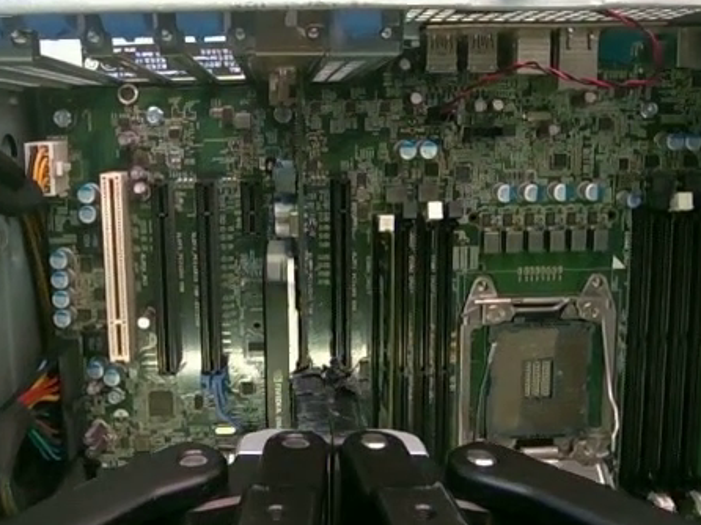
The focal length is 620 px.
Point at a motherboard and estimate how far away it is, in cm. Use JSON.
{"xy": [393, 247], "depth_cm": 25.8}
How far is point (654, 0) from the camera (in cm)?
13.4
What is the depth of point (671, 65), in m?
0.284
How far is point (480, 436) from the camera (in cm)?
30.0
